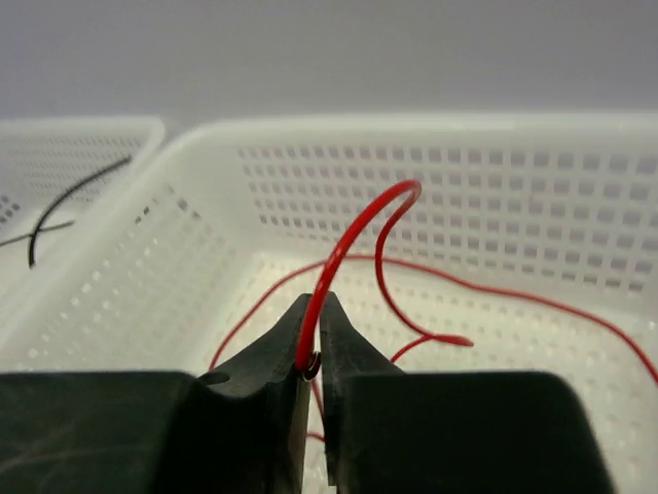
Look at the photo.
From where the camera sits, does the point at (x=329, y=47) lie nearer than the point at (x=286, y=243)? (Y/N)
Y
From where the camera sits, does the point at (x=378, y=360) lie nearer than the point at (x=154, y=14)? (Y/N)
Y
From where the camera sits, does the point at (x=29, y=153) lie nearer than the point at (x=507, y=186)? (Y/N)
N
what is distance between the point at (x=29, y=153) and the point at (x=145, y=156)
I need it in centimetres.
24.2
Report the depth value at the point at (x=145, y=156). I need it in centimetres.
28.9
Can you estimate how far the point at (x=507, y=186) is from the point at (x=154, y=14), in centimetres?
22.9
